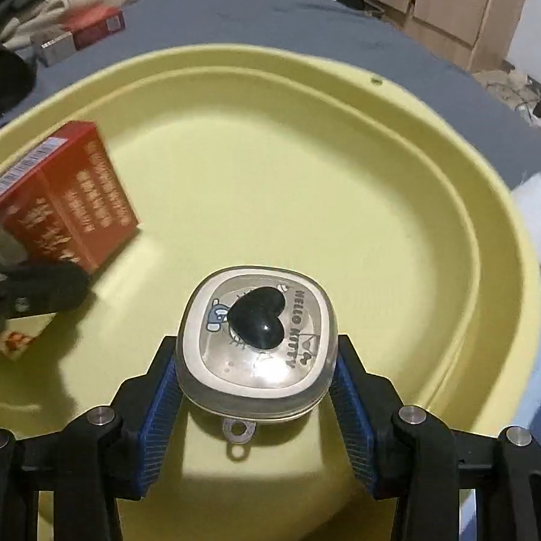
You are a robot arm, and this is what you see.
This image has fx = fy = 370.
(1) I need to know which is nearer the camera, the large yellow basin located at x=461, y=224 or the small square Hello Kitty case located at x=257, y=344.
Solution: The small square Hello Kitty case
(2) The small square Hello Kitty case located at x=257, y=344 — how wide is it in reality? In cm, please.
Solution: 4.4 cm
